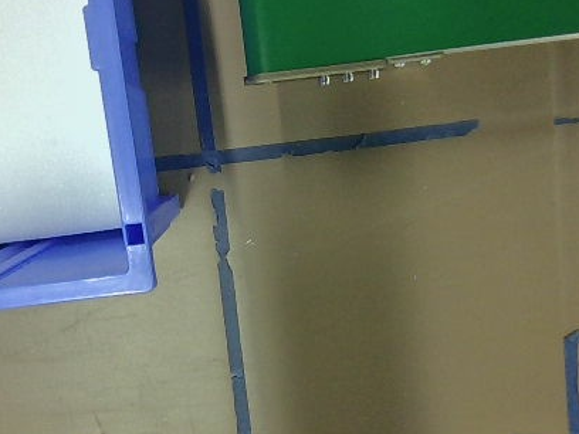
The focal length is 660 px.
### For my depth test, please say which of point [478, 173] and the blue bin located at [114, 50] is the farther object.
point [478, 173]

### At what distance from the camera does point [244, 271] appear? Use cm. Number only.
46.3

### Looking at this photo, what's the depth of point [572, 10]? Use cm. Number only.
37.7

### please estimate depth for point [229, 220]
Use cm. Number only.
45.7

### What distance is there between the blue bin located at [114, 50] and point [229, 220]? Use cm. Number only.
17.7

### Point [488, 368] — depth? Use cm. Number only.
48.0

